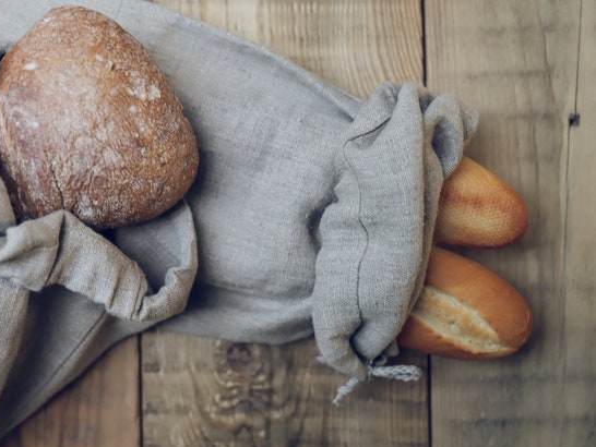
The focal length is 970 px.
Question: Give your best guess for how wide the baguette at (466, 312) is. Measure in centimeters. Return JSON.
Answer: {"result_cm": 6.3}

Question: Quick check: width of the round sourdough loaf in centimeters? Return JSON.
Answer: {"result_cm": 12.8}

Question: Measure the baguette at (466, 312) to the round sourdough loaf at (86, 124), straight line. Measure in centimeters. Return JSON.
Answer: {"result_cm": 27.0}

